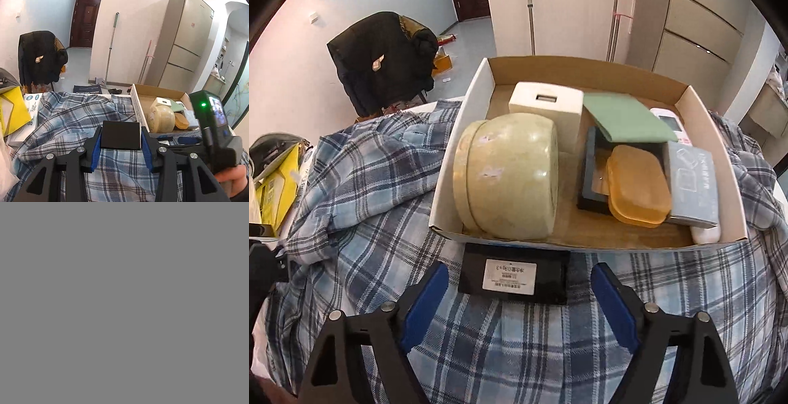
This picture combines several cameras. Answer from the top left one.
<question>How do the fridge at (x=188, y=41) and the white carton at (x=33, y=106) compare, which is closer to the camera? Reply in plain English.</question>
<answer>Looking at the fridge at (x=188, y=41) and the white carton at (x=33, y=106), what sits nearer the lens is the white carton.</answer>
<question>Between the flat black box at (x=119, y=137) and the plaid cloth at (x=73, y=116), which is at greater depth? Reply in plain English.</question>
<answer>Of the flat black box at (x=119, y=137) and the plaid cloth at (x=73, y=116), the more remote from the camera is the plaid cloth.</answer>
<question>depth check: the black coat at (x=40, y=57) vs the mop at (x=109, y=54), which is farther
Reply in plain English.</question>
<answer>For the black coat at (x=40, y=57) versus the mop at (x=109, y=54), the deeper object is the mop.</answer>
